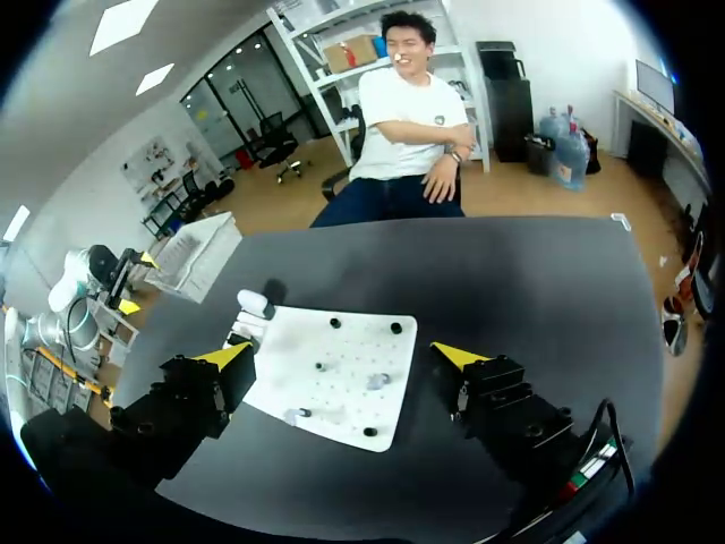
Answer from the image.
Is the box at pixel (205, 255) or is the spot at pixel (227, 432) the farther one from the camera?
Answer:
The box at pixel (205, 255).
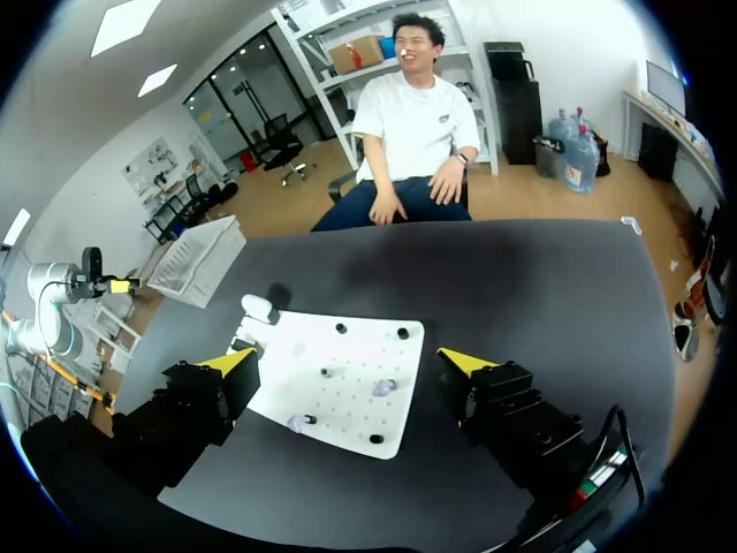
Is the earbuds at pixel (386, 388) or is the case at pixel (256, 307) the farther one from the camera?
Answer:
The case.
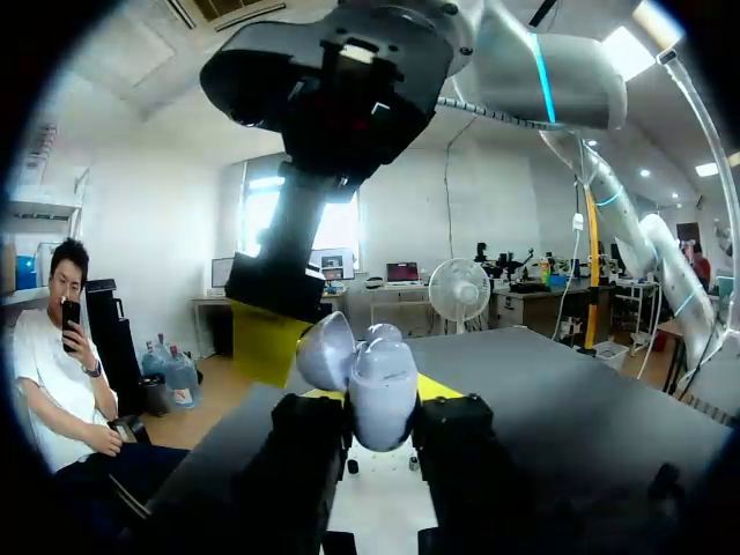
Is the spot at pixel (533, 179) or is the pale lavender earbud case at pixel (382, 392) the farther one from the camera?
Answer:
The spot at pixel (533, 179).
